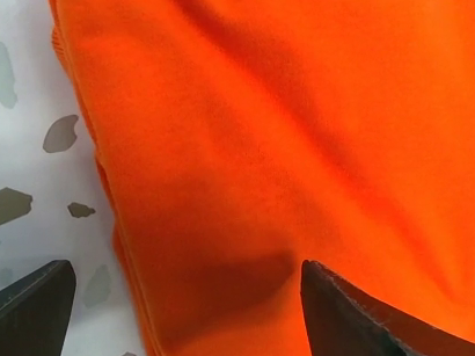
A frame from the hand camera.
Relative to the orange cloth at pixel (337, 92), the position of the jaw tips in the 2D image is lower.
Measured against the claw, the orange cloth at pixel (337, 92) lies right.
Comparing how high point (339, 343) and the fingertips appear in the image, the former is lower.
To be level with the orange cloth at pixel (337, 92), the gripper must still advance 3.9 cm.
